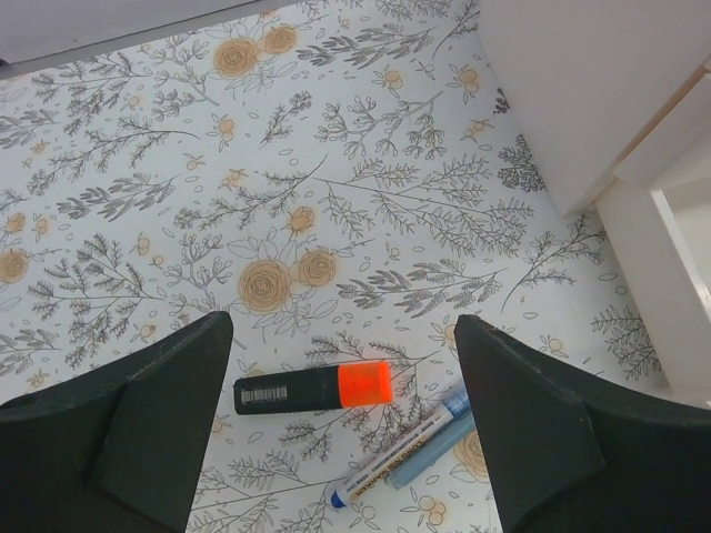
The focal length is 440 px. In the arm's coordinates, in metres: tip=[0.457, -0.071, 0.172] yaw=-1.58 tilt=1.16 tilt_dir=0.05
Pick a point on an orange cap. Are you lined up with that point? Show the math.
Orange cap: at (363, 382)
Spot straight below the gripper: (377, 358)
Gap right in the picture: about -0.008 m
Gap up in the picture: about -0.017 m
Picture right, in the arm's axes = (cos(yaw), sin(yaw)) = (cos(-1.58), sin(-1.58)) = (-0.009, -1.000)
Picture up, in the arm's axes = (-sin(yaw), cos(yaw)) = (1.000, -0.009)
Move = gap right * picture right + gap up * picture up = -0.008 * (-0.009, -1.000) + (-0.017) * (1.000, -0.009) = (-0.017, 0.008) m
Target = tip + move = (0.457, -0.071) + (-0.017, 0.008) = (0.440, -0.063) m
Distance to move = sqrt((-0.017)^2 + 0.008^2) = 0.019 m
Lined up (within 0.02 m)? 0.019 < 0.02, so yes
